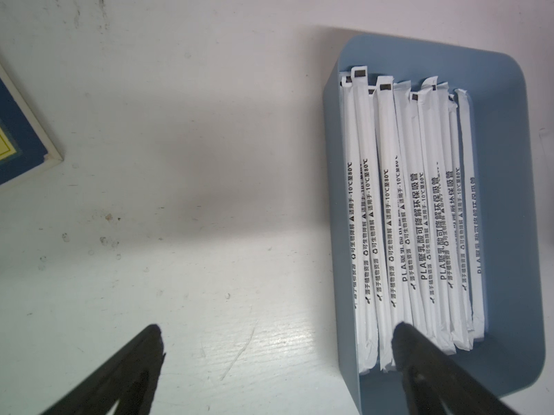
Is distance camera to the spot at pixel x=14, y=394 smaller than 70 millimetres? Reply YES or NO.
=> NO
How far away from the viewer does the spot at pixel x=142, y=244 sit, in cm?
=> Roughly 16.8 centimetres.
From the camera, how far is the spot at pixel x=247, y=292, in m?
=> 0.184 metres from the camera.
